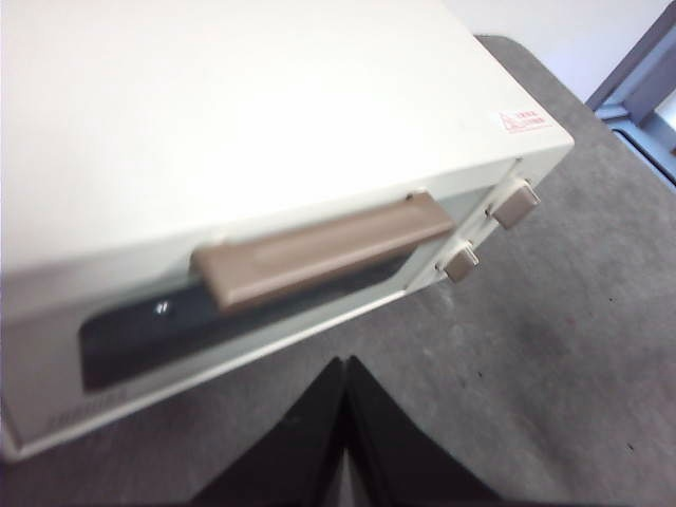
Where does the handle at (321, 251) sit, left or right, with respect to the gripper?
left
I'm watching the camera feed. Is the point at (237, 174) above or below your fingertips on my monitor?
above
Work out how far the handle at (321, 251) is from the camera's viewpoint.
210 mm
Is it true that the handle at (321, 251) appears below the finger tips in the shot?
no
